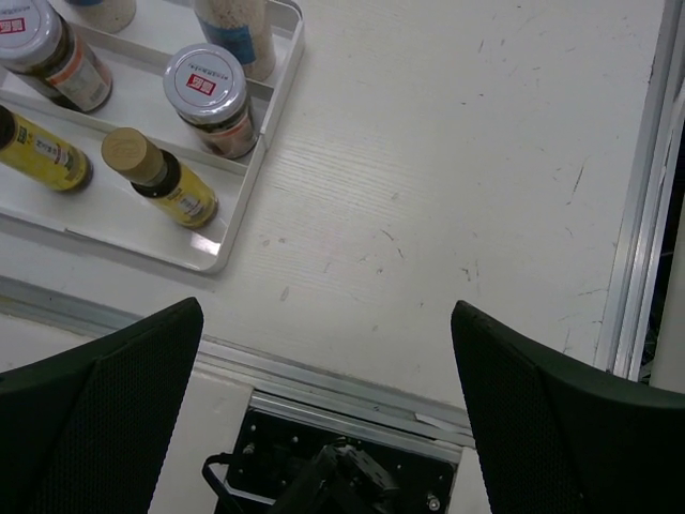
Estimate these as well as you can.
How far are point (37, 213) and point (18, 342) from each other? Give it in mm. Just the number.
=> 121
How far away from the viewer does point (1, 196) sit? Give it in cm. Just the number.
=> 39.4
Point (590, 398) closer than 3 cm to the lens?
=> No
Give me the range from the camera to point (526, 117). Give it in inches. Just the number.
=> 17.1
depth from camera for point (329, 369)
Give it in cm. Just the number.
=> 39.7
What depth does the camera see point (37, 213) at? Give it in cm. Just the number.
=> 39.4
